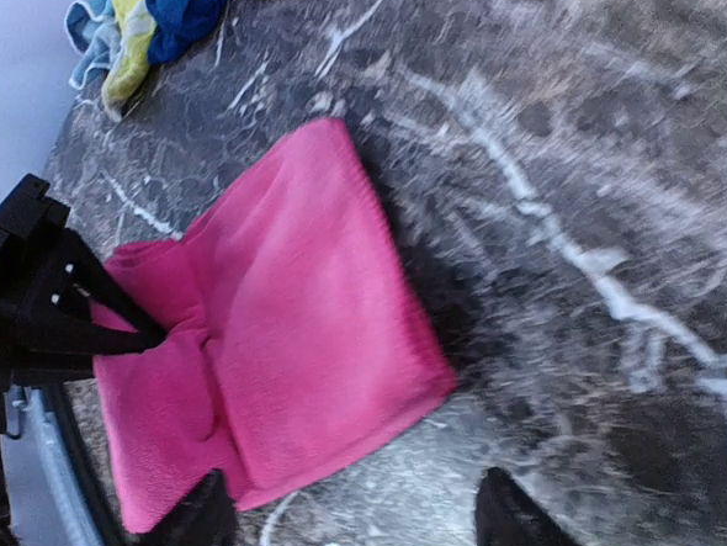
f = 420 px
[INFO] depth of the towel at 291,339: 16.6 centimetres
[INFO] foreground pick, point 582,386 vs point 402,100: point 582,386
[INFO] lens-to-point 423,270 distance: 16.2 centimetres
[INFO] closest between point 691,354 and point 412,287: point 691,354
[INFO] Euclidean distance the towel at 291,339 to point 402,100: 11.6 centimetres
